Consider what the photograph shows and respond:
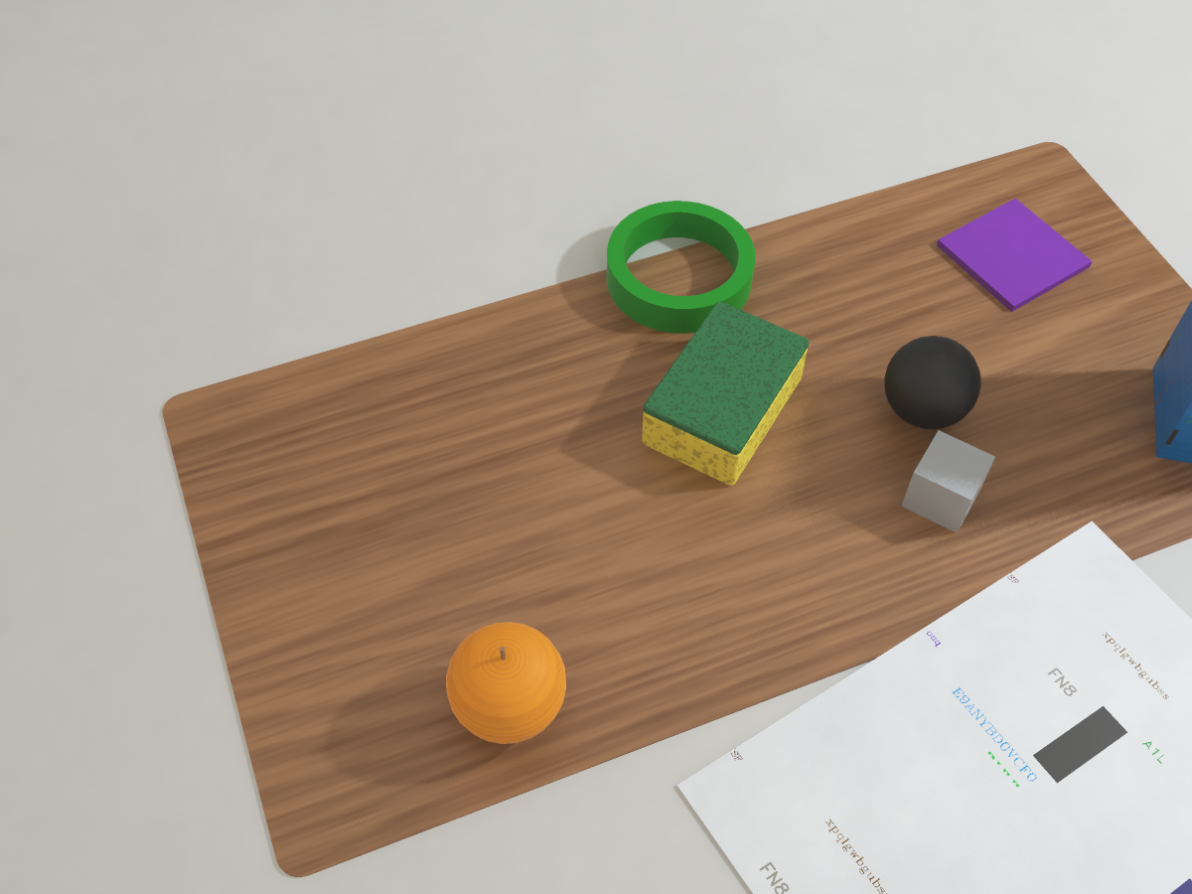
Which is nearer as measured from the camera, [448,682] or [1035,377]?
[448,682]

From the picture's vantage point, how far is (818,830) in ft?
2.114

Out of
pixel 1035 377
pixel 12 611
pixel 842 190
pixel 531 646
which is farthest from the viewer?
pixel 842 190

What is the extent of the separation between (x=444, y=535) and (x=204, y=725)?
0.167 meters

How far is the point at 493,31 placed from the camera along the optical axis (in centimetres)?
101.6

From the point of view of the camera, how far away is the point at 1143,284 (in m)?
0.861

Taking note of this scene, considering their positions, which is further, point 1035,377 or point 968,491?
point 1035,377

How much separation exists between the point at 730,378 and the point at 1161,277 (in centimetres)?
32.7

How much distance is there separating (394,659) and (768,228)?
401 millimetres

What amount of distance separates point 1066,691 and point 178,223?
648 mm

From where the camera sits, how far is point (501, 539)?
74.2 cm

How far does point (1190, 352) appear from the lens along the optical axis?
0.750 m

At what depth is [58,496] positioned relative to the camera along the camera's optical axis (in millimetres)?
760

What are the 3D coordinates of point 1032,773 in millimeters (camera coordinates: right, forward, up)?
(226, 662, -169)

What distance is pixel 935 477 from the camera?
727mm

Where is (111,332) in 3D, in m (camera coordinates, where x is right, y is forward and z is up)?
(-0.316, 0.834, 0.075)

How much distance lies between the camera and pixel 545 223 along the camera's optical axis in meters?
0.893

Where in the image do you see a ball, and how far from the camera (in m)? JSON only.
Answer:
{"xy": [932, 382], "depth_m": 0.748}
